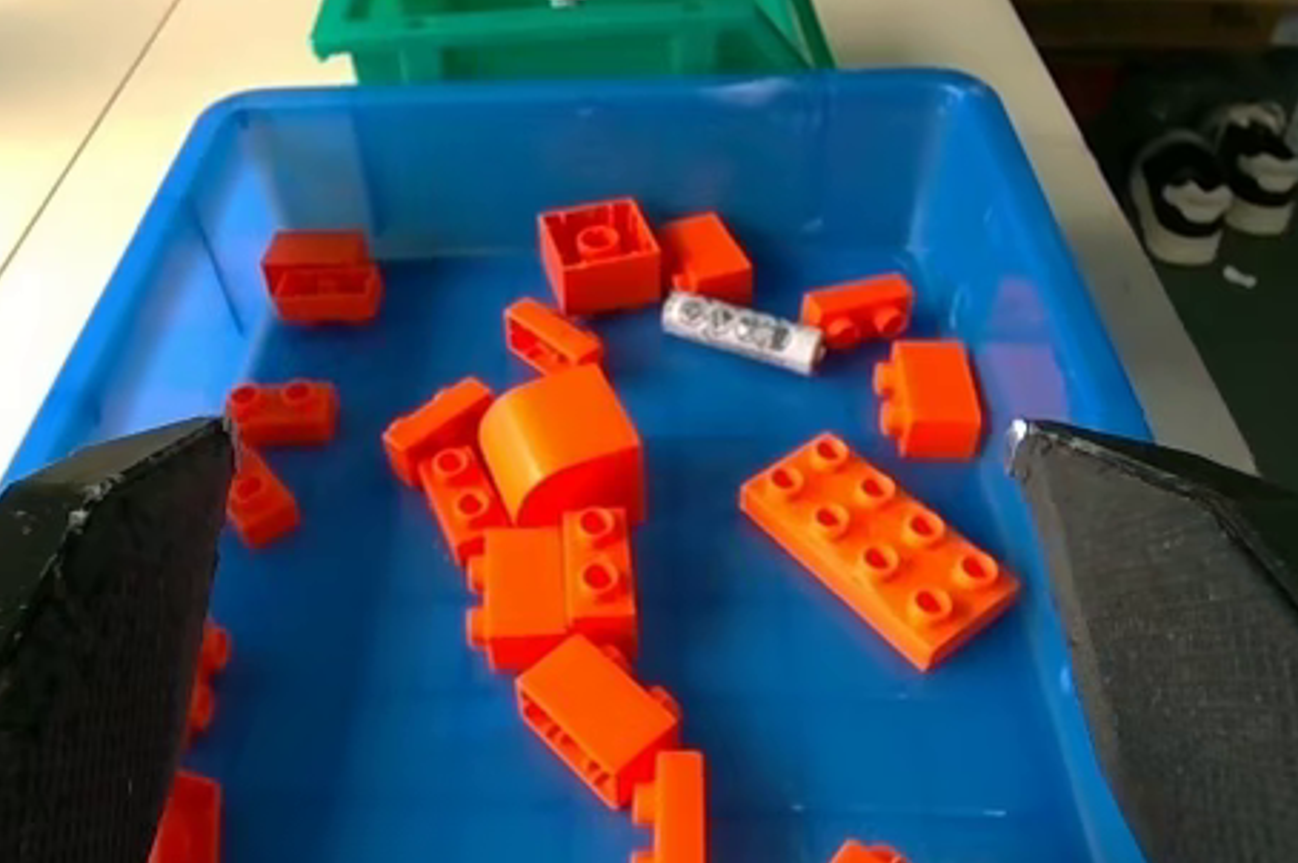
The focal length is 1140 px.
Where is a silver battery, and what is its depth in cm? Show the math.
Location: (704, 321)
Endpoints: (663, 308), (822, 355)
Apparent size = sqrt((822 - 663)^2 + (355 - 308)^2) = 166 px
Actual size ≈ 4.7 cm
Depth = focal length * actual size / apparent size = 1140 * 4.7 / 166 = 32.3 cm
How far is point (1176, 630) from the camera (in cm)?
7.4
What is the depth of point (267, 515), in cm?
28.1
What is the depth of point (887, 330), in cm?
32.0
